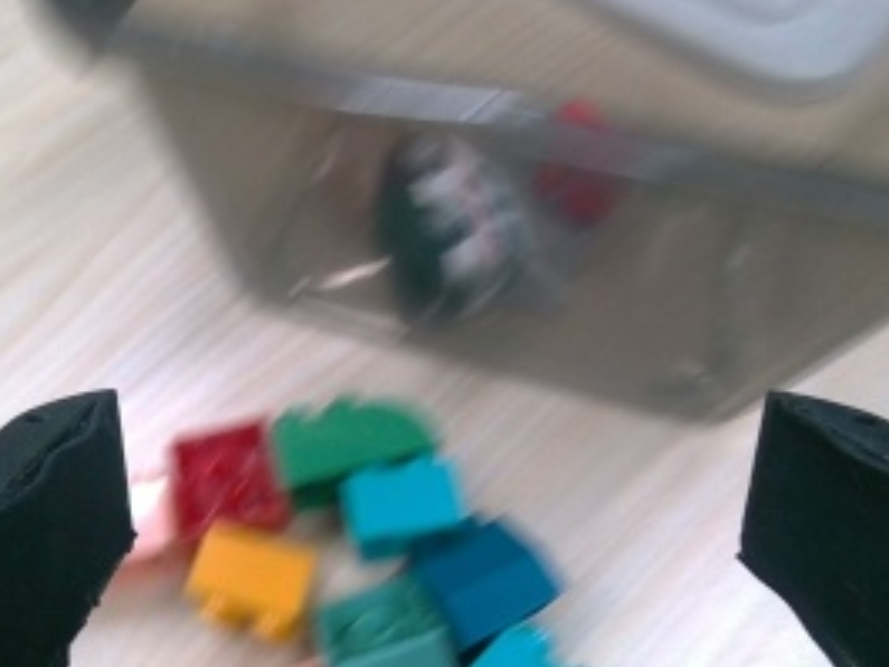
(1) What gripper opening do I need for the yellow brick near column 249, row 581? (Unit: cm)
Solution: 3.2
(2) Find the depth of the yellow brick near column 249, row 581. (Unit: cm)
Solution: 19.8
